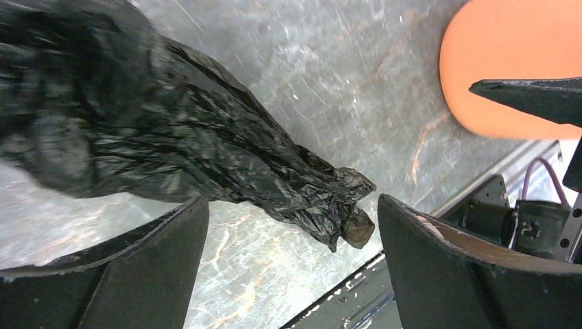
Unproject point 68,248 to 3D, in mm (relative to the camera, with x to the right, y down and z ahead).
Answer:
(-184, 67, 238)

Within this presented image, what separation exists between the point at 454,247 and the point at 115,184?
23.2 centimetres

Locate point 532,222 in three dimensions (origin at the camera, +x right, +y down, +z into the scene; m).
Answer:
(0.282, 0.068, 0.349)

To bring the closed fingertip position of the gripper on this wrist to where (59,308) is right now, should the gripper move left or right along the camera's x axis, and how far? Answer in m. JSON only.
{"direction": "left", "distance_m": 0.043}

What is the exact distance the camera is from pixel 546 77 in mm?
306

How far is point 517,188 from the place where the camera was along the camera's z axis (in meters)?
0.526

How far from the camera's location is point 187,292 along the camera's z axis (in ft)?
0.392

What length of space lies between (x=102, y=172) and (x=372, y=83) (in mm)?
301

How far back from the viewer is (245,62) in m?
0.295

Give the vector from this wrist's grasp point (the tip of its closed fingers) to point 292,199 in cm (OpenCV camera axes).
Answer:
(-0.1, 1.0, 10.0)

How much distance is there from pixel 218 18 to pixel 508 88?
24.5 cm

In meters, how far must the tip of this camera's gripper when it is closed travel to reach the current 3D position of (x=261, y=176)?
0.094

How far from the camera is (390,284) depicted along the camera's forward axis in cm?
39.6

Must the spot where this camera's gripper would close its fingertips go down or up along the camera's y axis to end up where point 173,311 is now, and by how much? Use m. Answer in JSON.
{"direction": "down", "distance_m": 0.034}

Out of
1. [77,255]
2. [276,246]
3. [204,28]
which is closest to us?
[77,255]

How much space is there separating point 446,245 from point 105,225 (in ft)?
0.864

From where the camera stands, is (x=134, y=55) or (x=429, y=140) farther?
(x=429, y=140)

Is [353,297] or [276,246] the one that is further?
[353,297]

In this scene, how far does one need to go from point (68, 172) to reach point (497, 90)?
0.274m

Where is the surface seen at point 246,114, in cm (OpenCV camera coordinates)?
(-3.9, -4.0, 23.2)

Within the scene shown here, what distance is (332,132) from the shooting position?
1.131 ft

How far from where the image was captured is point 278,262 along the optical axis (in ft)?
1.057

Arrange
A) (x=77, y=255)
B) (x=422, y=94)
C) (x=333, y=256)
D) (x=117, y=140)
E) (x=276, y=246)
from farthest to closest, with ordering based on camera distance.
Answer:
(x=422, y=94)
(x=333, y=256)
(x=276, y=246)
(x=117, y=140)
(x=77, y=255)

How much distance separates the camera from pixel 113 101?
0.182m

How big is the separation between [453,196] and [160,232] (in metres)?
0.452

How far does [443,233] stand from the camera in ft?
0.311

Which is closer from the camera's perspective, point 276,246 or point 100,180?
point 100,180
